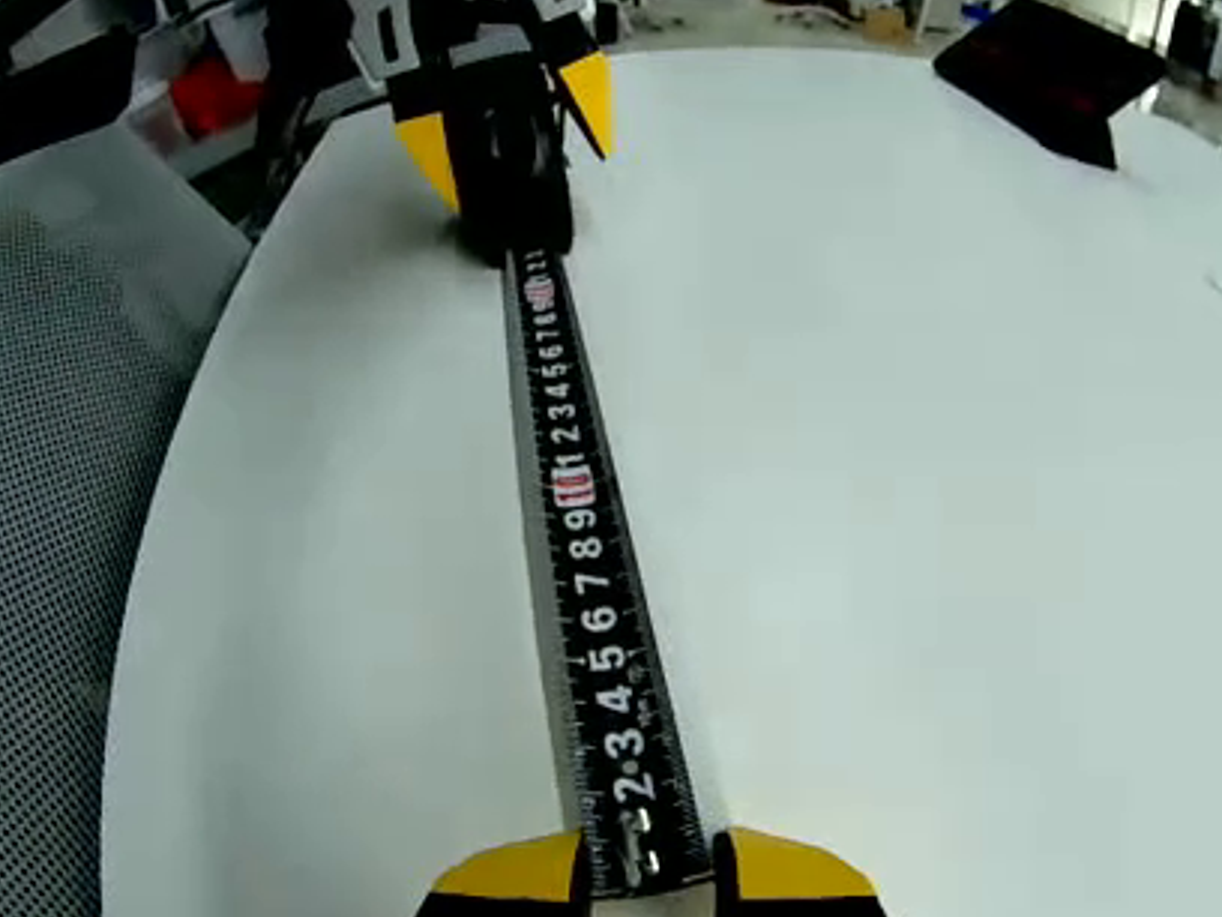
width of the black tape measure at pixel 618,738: 2.6 cm
